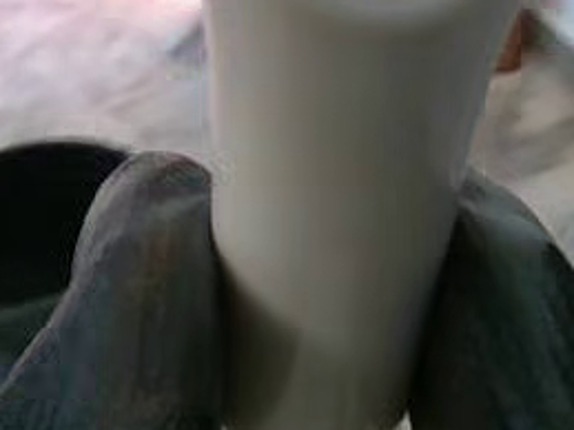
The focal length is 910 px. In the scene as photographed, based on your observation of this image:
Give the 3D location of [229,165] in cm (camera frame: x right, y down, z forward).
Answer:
(-0.5, -0.4, 7.2)

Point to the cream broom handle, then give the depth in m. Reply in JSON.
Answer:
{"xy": [340, 60], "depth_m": 0.061}

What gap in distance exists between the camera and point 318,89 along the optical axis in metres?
0.062

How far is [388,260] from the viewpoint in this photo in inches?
2.88

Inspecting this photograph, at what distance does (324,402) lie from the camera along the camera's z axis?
0.277ft

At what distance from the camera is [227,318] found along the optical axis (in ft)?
0.267

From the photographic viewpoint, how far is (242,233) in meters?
0.074

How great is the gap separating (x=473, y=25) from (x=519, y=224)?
1.03 inches

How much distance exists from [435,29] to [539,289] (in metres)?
0.025

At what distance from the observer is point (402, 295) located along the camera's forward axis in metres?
0.077

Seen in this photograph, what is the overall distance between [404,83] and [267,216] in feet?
0.052

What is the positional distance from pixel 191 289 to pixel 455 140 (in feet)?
0.080

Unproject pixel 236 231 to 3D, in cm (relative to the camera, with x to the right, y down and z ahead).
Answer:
(-0.4, 0.1, 7.5)

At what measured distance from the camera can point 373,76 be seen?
0.202ft

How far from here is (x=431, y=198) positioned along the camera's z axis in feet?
0.234
